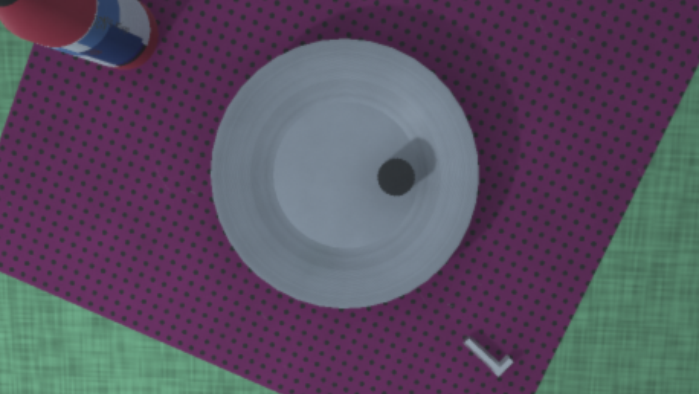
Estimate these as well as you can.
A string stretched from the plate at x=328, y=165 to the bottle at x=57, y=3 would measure 19.4 cm.
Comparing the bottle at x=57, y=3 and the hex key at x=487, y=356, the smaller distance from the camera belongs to the bottle.
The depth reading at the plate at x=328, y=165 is 42.9 cm.
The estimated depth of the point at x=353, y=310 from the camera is 43.9 cm.
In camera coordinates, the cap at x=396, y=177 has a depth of 40.9 cm.
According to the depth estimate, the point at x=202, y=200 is 44.2 cm from the camera.
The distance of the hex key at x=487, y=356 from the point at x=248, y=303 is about 18.4 cm.
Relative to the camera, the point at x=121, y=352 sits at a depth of 45.5 cm.
